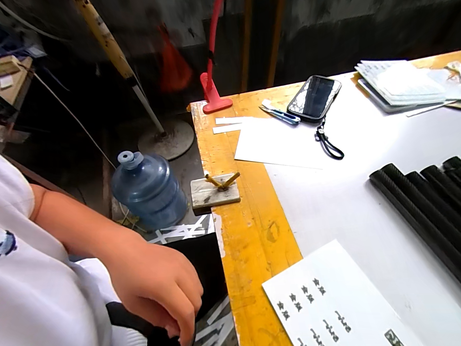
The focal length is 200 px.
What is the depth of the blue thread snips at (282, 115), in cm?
45.5
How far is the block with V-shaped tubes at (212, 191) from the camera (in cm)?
33.5
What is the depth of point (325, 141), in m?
0.40
